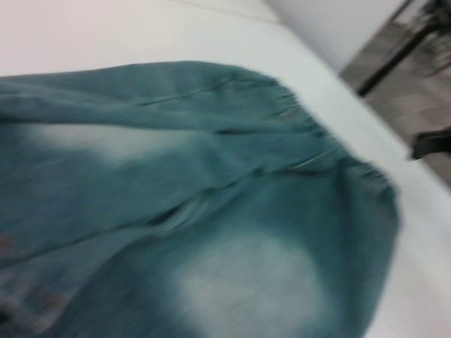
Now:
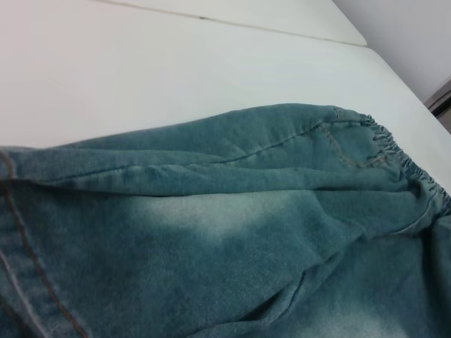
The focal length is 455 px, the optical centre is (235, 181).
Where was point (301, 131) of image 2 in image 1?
[207, 87]
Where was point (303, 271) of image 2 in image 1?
[203, 192]
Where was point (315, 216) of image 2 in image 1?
[215, 151]
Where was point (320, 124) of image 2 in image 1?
[225, 82]
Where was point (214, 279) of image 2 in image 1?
[110, 193]
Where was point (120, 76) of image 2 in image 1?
[16, 29]
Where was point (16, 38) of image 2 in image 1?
out of view
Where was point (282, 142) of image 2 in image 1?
[187, 95]
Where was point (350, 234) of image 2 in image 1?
[248, 166]
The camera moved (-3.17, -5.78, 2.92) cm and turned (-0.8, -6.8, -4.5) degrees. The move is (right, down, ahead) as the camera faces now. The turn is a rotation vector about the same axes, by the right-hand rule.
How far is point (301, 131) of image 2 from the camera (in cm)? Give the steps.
Same point in image 1: (207, 87)
Lens distortion: small
Corrected for the turn = (207, 87) rotated by (0.8, 6.8, 4.5) degrees = (269, 80)
Parallax in y = 80 - 131 = -51 px
Pixels from centre = 80 - 181 = -101 px
Depth = (focal length * move down - pixels from centre * move ahead) / parallax = (455 * (-5.78) - (-101) * 2.92) / (-51) = (-2629.9 - (-294.92)) / (-51) = -2334.98 / (-51) = 45.8 cm
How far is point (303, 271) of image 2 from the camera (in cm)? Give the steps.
Same point in image 1: (203, 192)
Lens distortion: small
Corrected for the turn = (203, 192) rotated by (0.8, 6.8, 4.5) degrees = (257, 185)
Parallax in y = 185 - 271 = -86 px
Pixels from centre = 185 - 181 = 4 px
Depth = (focal length * move down - pixels from centre * move ahead) / parallax = (455 * (-5.78) - 4 * 2.92) / (-86) = (-2629.9 - 11.68) / (-86) = -2641.58 / (-86) = 30.7 cm
